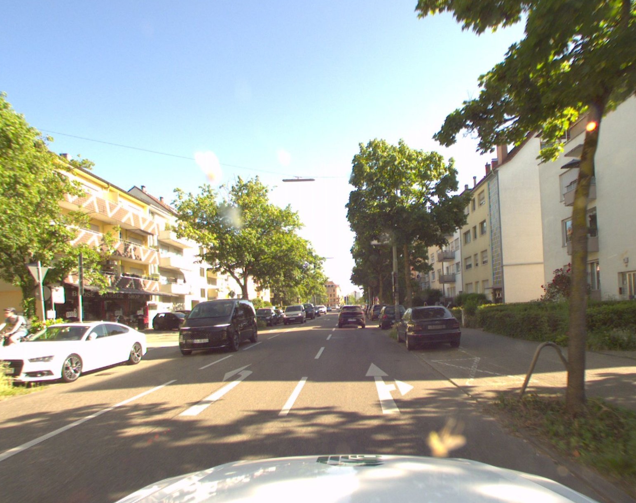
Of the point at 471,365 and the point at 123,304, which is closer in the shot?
the point at 471,365

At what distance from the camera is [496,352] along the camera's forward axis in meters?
10.5

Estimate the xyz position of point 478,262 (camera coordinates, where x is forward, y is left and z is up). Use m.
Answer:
(38.52, -15.90, -1.08)

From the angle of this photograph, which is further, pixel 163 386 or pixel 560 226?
pixel 560 226

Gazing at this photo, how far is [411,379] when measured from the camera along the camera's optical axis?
25.0 ft

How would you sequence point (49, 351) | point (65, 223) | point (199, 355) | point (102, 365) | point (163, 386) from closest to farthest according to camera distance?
point (163, 386) → point (49, 351) → point (102, 365) → point (199, 355) → point (65, 223)

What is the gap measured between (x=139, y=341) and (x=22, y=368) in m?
4.25

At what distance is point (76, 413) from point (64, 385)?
3.77 meters

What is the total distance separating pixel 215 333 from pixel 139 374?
429 cm

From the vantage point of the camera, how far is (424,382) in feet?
24.0

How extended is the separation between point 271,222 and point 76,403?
25955 millimetres

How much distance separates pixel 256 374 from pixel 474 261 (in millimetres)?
35785

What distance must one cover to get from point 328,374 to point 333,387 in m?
1.42

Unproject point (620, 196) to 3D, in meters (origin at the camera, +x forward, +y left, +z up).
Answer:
(19.23, -14.94, 2.67)

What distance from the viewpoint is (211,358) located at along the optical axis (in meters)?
12.4

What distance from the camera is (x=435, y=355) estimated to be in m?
10.9

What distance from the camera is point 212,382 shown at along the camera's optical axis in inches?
315

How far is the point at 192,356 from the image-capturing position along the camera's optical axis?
1339cm

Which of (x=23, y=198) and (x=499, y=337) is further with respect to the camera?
(x=499, y=337)

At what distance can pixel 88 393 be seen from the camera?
7.94 m

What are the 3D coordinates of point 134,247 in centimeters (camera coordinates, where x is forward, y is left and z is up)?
(3490, 1520, 15)

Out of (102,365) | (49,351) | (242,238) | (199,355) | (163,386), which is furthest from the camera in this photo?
(242,238)

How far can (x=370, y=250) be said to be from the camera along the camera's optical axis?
1301 inches
